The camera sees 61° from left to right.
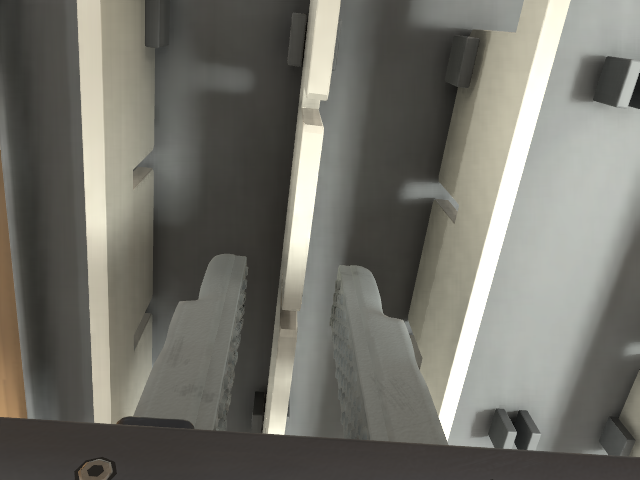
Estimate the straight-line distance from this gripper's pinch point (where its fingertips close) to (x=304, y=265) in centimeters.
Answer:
2.6

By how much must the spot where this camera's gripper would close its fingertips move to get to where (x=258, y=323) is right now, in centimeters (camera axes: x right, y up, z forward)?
(-1.4, -1.7, 4.0)

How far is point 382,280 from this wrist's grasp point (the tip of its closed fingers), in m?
0.048

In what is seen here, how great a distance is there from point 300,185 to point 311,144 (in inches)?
0.41

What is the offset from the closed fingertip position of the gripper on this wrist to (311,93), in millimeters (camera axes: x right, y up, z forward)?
(7, 48, -40)

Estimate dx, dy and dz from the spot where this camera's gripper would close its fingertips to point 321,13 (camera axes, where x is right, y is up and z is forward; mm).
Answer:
(9, 64, -47)

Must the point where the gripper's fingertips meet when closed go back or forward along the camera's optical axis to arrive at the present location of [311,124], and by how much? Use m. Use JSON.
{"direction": "back", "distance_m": 0.036}

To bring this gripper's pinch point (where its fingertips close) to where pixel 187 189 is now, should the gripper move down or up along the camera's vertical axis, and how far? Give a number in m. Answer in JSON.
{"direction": "up", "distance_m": 0.032}

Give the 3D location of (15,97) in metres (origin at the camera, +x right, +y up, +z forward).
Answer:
(-0.092, 0.043, 0.162)

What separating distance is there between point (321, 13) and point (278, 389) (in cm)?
10.0

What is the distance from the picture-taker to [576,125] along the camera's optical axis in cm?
17.9

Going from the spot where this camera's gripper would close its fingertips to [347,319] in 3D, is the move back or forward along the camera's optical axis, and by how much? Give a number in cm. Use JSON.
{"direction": "back", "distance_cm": 3.0}

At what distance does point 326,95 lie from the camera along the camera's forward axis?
0.403 feet

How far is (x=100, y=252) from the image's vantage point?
135mm

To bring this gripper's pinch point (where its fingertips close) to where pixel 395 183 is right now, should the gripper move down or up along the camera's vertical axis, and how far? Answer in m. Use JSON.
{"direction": "up", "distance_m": 0.034}

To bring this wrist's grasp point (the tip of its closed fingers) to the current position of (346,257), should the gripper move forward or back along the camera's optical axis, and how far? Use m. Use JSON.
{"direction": "forward", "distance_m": 0.031}

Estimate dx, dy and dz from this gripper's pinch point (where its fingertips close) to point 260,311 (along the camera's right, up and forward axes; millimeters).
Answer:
(-13, -12, 38)

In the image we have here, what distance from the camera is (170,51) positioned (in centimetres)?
16.4

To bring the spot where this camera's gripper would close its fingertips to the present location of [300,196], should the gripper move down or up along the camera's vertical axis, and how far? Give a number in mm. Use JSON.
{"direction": "up", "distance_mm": 26}
